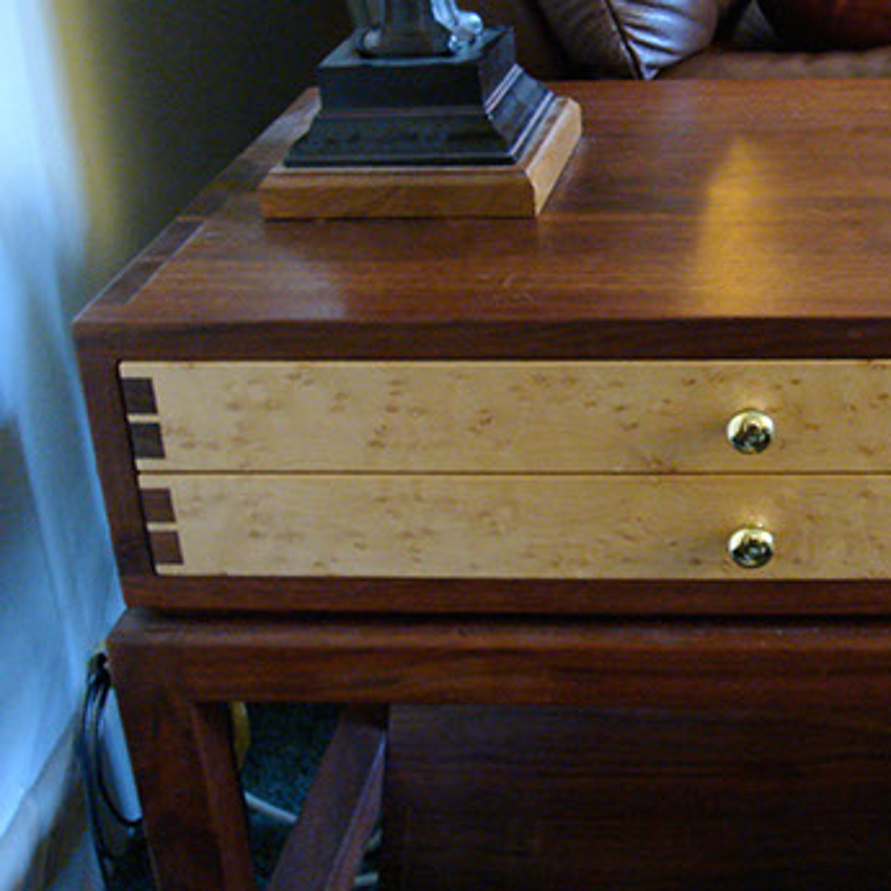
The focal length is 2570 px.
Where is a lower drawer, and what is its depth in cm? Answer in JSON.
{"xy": [760, 502], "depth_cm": 108.8}
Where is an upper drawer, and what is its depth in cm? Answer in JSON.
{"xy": [770, 388], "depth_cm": 105.9}
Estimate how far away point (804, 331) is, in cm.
104.6
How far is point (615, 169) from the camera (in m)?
1.23
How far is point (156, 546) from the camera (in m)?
1.10
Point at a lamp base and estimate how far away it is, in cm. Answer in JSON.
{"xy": [432, 182], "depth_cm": 116.0}
